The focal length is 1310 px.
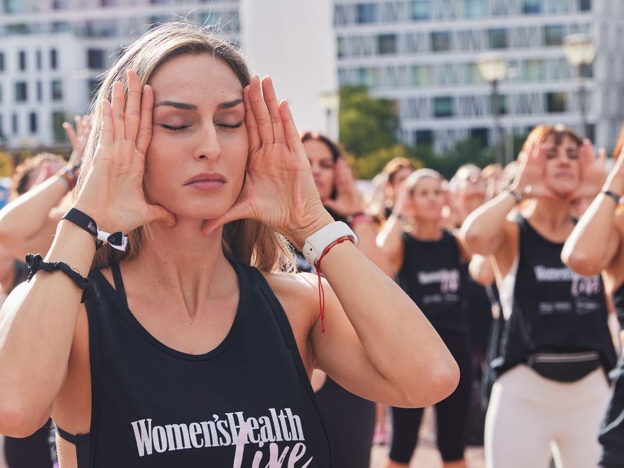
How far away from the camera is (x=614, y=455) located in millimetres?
4471

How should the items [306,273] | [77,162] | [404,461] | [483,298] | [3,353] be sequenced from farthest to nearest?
[483,298] > [404,461] > [77,162] > [306,273] > [3,353]

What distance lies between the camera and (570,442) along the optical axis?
5.66 m

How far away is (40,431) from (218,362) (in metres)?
3.16

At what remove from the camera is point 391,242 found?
26.3 ft

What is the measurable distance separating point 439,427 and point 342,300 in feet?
17.5

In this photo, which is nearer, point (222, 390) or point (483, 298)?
point (222, 390)

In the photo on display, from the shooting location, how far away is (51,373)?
97.9 inches

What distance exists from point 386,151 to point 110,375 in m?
77.3

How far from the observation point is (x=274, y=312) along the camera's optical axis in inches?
107

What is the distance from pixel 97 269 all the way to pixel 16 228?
7.32ft

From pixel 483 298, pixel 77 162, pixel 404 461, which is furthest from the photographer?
pixel 483 298

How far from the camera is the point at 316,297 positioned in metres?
2.89

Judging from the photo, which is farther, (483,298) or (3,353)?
(483,298)

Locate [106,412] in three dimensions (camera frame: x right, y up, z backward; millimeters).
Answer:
(-387, -335, -2488)

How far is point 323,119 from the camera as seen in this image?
28.2 m

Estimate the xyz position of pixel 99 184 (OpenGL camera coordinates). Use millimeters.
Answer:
(-409, 95, -2540)

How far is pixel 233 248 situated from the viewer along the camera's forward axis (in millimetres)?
2883

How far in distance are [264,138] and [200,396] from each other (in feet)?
1.81

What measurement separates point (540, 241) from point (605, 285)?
1238mm

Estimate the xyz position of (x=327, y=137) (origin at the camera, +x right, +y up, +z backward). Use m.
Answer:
(0.07, 0.46, -6.19)

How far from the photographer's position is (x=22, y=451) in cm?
546

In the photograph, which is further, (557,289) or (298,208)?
(557,289)
